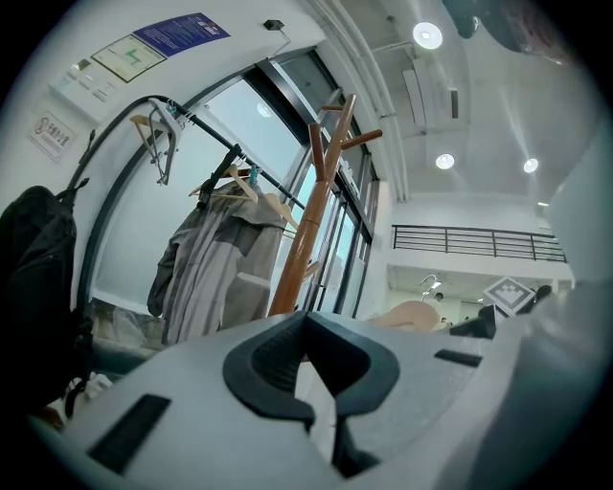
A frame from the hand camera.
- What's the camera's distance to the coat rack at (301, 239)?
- Roughly 21.3cm
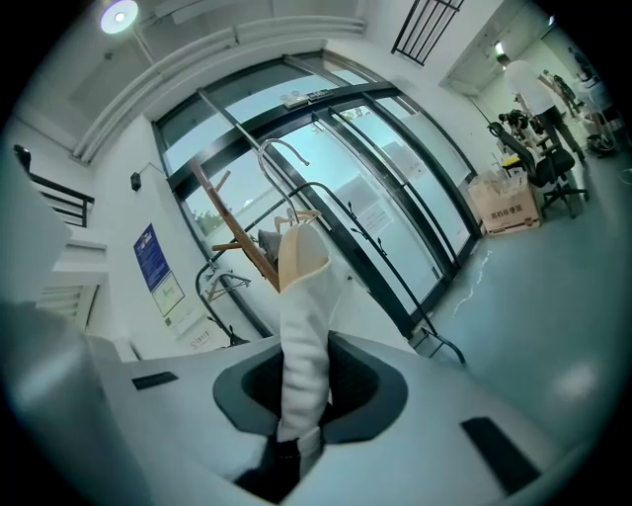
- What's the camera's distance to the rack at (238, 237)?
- Roughly 40.5cm
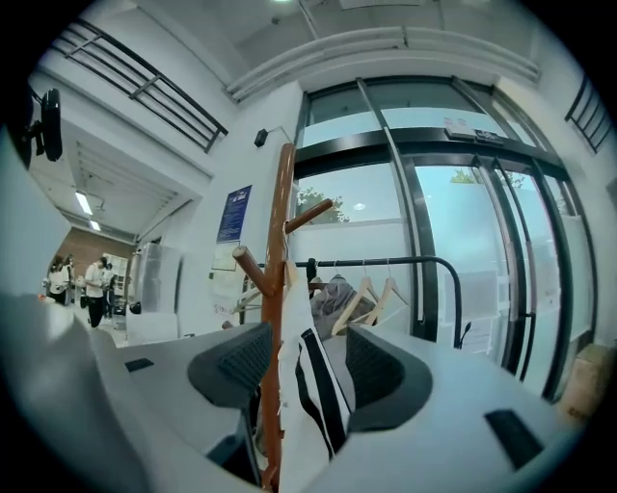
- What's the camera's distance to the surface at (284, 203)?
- Roughly 24.8cm
